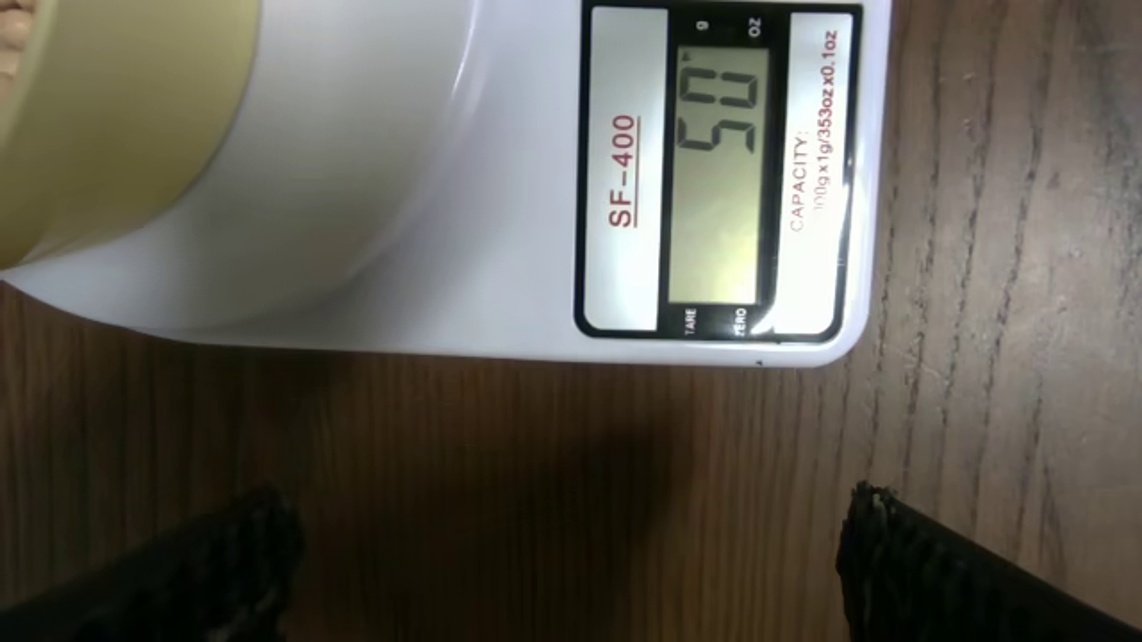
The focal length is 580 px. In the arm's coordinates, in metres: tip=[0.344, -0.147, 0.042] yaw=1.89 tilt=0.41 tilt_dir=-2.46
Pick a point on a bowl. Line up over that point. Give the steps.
Bowl: at (124, 123)
Spot straight below the gripper: (602, 440)
Gap right in the image ~ -0.061 m
Gap up in the image ~ 0.062 m
Image right, in the arm's axes = (cos(yaw), sin(yaw)) = (cos(1.89), sin(1.89)) = (-0.314, 0.949)
Image up, in the arm's axes = (-sin(yaw), cos(yaw)) = (-0.949, -0.314)
Move = gap right * image right + gap up * image up = -0.061 * (-0.314, 0.949) + 0.062 * (-0.949, -0.314) = (-0.040, -0.077) m
New position = tip + move = (0.344, -0.147) + (-0.040, -0.077) = (0.304, -0.224) m
Length of the move = sqrt((-0.040)**2 + (-0.077)**2) = 0.087 m
Lined up before moving (within 0.02 m)? 0.087 >= 0.02, so no
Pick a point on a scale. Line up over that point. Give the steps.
Scale: at (625, 311)
Spot straight below the gripper: (602, 440)
Gap right in the image ~ 0.006 m
Gap up in the image ~ 0.034 m
Image right, in the arm's axes = (cos(yaw), sin(yaw)) = (cos(1.89), sin(1.89)) = (-0.314, 0.949)
Image up, in the arm's axes = (-sin(yaw), cos(yaw)) = (-0.949, -0.314)
Move = gap right * image right + gap up * image up = 0.006 * (-0.314, 0.949) + 0.034 * (-0.949, -0.314) = (-0.034, -0.005) m
New position = tip + move = (0.344, -0.147) + (-0.034, -0.005) = (0.310, -0.152) m
Length of the move = sqrt((-0.034)**2 + (-0.005)**2) = 0.034 m
Lined up before moving (within 0.02 m)? 0.034 >= 0.02, so no
